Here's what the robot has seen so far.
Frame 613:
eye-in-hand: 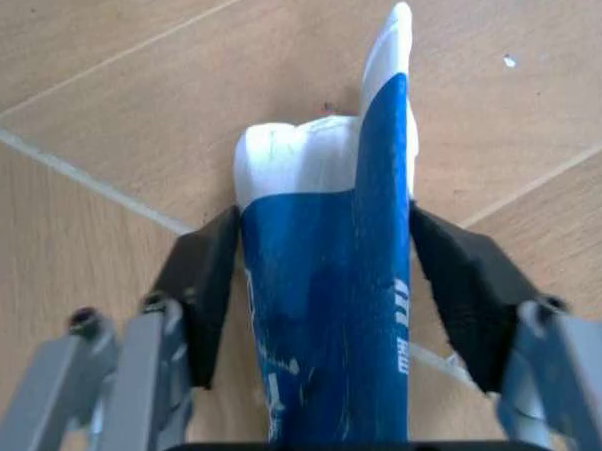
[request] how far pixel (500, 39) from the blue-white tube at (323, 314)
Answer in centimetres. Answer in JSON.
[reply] {"result_cm": 14.2}
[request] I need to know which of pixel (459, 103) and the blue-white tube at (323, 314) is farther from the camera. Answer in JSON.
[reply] {"result": "pixel (459, 103)"}
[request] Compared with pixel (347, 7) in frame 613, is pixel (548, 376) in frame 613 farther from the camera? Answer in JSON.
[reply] {"result": false}
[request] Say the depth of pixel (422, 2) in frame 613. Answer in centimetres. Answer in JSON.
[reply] {"result_cm": 17.5}
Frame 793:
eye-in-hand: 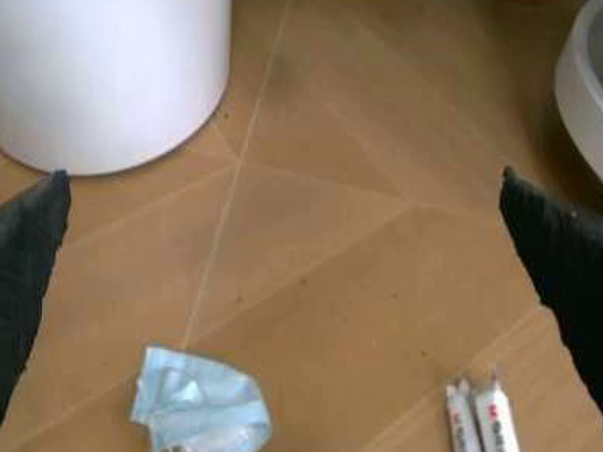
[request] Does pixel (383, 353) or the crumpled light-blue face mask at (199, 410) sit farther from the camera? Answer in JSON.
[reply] {"result": "pixel (383, 353)"}
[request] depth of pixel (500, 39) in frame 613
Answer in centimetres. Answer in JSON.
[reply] {"result_cm": 16.7}
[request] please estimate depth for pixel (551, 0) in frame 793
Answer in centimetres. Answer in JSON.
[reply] {"result_cm": 85.4}
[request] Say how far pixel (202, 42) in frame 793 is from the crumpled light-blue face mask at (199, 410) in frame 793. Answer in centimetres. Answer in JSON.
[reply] {"result_cm": 30.5}
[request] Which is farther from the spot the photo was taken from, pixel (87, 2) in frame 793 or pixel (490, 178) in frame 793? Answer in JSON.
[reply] {"result": "pixel (490, 178) in frame 793"}
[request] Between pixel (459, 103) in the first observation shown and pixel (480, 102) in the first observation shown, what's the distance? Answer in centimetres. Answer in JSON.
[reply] {"result_cm": 1.0}
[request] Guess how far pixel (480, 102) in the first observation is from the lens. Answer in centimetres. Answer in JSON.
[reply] {"result_cm": 15.8}
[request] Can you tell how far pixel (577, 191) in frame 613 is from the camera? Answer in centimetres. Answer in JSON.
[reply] {"result_cm": 14.4}
